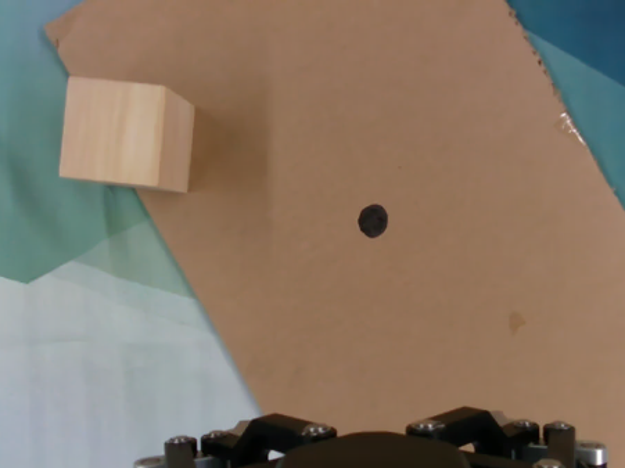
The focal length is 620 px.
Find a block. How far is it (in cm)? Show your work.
Pixel: (128, 118)
Edge pixels: (122, 184), (133, 83)
Span in the image = √((133 − 122)² + (184 − 83)²) = 102 px
True span ≈ 5.9 cm
Depth = focal length × true span ÷ span in the image = 620 × 5.9 ÷ 102 = 35.9 cm
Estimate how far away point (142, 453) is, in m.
0.435
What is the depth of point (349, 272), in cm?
43.0
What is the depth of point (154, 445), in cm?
43.5
